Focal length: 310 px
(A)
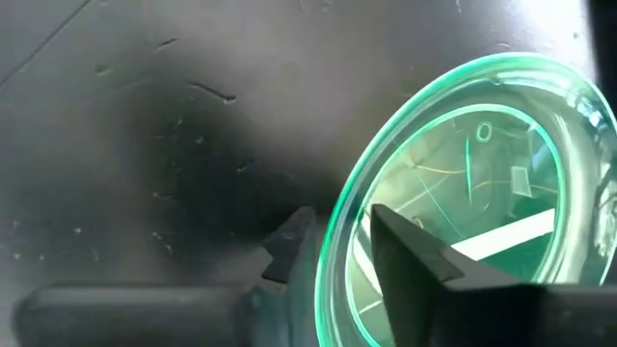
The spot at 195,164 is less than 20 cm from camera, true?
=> yep
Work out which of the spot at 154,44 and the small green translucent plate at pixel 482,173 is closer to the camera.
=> the spot at 154,44
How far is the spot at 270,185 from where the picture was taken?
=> 9.7 cm
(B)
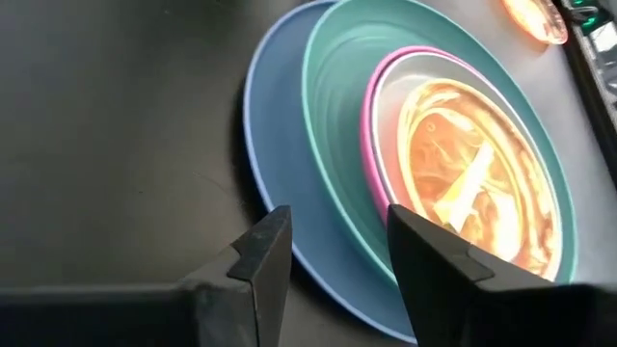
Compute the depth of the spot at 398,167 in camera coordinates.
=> 18.1 cm
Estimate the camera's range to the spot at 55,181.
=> 14.0 cm
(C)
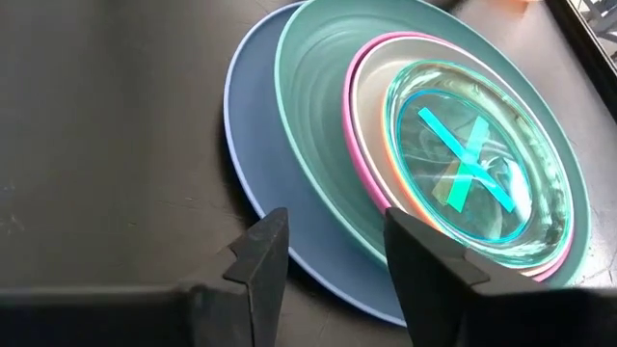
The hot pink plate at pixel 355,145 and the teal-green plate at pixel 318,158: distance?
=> 2.5 cm
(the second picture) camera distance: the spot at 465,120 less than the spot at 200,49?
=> nope
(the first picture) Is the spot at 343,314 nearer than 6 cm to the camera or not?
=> nope
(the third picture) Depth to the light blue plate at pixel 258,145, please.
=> 18.5 cm
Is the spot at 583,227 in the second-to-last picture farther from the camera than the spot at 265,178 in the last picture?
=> yep
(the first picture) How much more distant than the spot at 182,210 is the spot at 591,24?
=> 4.5 cm
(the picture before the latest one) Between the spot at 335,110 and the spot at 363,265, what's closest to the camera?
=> the spot at 363,265
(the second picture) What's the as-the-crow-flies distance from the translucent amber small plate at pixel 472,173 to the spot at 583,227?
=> 22.2 cm
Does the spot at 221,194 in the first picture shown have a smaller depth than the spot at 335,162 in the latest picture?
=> yep
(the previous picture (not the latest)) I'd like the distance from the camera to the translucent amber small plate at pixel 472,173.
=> 22.2 cm
